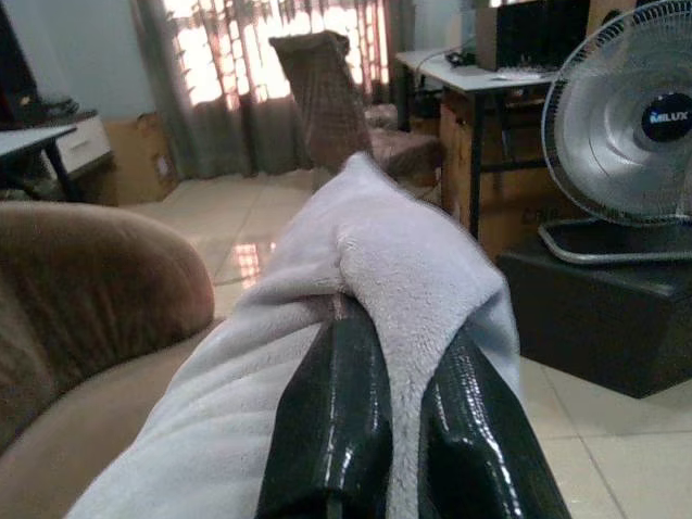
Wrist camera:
Could you figure out which of point (591, 142) and point (20, 319) is farther away?

My answer is point (591, 142).

Which is the closer of the two, point (652, 260) or point (275, 331)?

Point (275, 331) is closer to the camera.

Which is farther from the spot the photo was taken from, point (494, 382) or point (259, 403)?

The more distant is point (259, 403).

depth of point (410, 464)
Report lengths in cm.

That's 6.0 centimeters.

